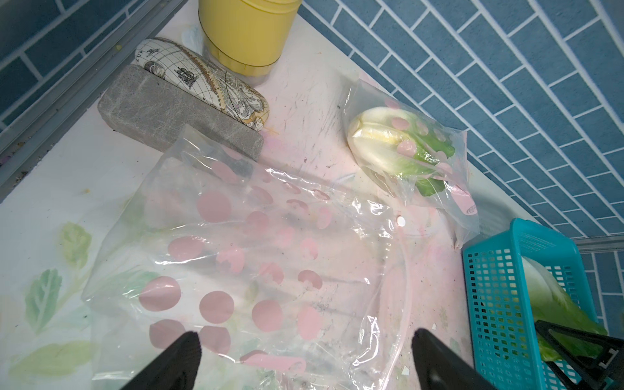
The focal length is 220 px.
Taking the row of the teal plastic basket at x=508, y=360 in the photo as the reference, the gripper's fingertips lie above it.
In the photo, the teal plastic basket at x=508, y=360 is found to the right of the gripper.
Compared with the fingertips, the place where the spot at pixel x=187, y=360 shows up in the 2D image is lower.
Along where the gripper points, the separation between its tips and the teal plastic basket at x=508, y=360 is 142 mm.
